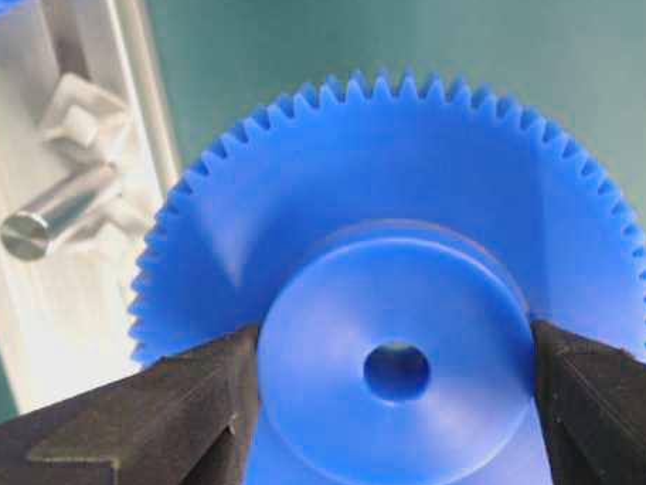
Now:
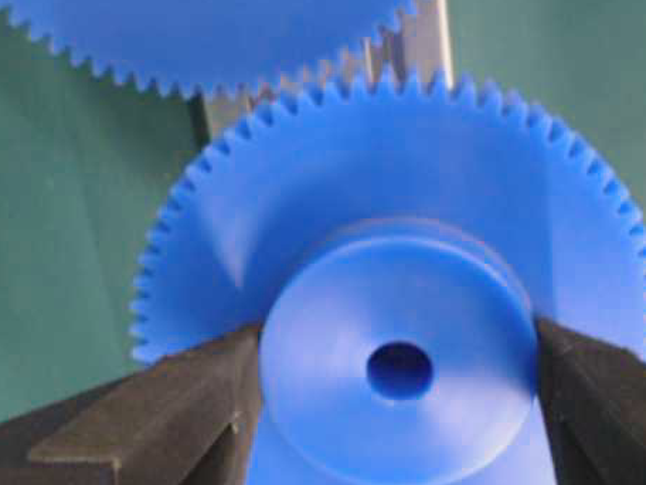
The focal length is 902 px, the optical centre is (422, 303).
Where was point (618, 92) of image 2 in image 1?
[299, 44]
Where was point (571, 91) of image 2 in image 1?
[258, 44]
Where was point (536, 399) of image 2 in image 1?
moved
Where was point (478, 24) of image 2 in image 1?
out of view
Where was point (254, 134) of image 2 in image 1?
moved
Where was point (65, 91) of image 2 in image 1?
out of view
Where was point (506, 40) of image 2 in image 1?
[194, 1]
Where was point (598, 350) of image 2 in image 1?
on the gripper
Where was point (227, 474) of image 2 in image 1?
on the gripper
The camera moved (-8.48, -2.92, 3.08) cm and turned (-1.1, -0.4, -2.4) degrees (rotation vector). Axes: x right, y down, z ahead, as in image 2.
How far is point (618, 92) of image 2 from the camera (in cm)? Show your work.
In image 1: (299, 44)
Lens distortion: small
With the camera's turn undone = (299, 44) rotated by (1.1, 0.4, 2.4) degrees = (316, 21)
Shift in x = 316 - 618 = -302 px
Pixels from centre = 316 - 422 = -106 px
Depth = (focal length · move right - pixels from centre · move ahead) / shift = (902 · (-8.48) - (-106) · 3.08) / (-302) = (-7648.96 - (-326.48)) / (-302) = -7322.48 / (-302) = 24.2 cm
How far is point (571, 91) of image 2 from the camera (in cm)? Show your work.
In image 1: (258, 44)
Lens distortion: small
With the camera's turn undone = (258, 44) rotated by (1.1, 0.4, 2.4) degrees = (275, 19)
Shift in x = 275 - 571 = -296 px
Pixels from centre = 275 - 422 = -147 px
Depth = (focal length · move right - pixels from centre · move ahead) / shift = (902 · (-8.48) - (-147) · 3.08) / (-296) = (-7648.96 - (-452.76)) / (-296) = -7196.2 / (-296) = 24.3 cm
